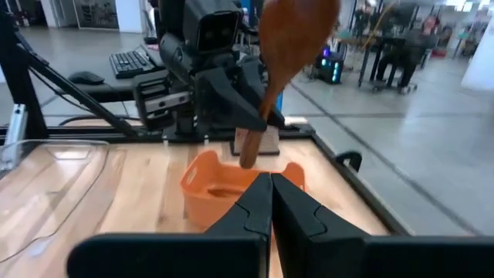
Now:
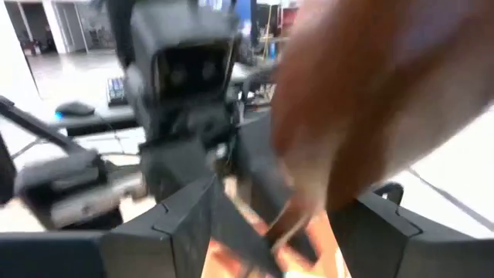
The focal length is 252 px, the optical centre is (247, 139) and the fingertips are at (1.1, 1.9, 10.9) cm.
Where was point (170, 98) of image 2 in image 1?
[203, 50]
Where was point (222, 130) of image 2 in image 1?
[232, 67]
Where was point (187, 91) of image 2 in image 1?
[213, 46]
